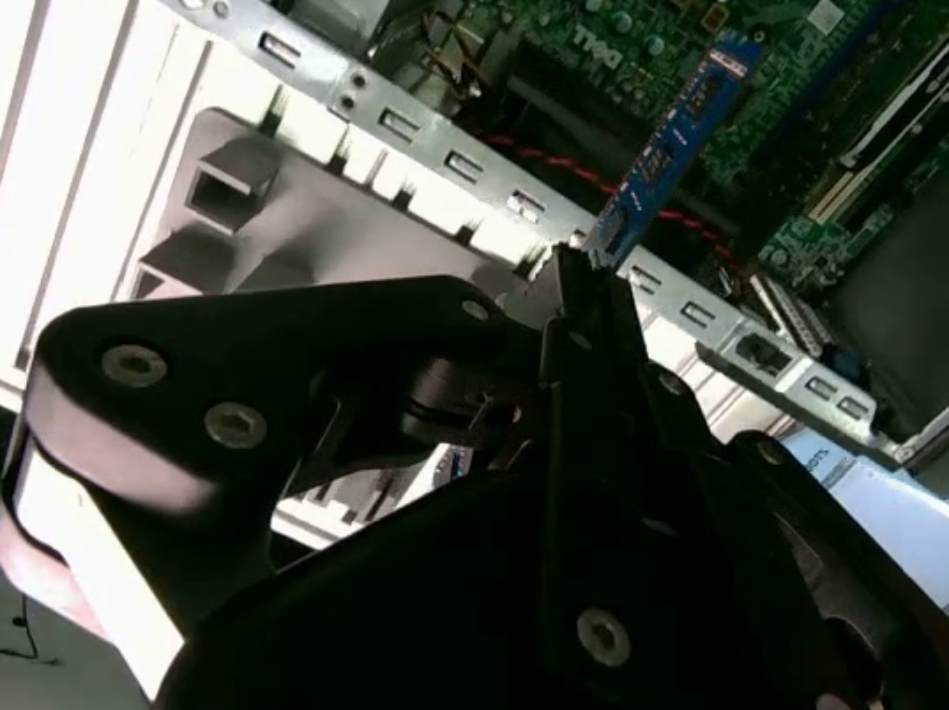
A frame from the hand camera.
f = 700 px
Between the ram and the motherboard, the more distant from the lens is the motherboard.
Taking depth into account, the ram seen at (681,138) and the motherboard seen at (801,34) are 224 millimetres apart.
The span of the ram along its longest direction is 56 millimetres.
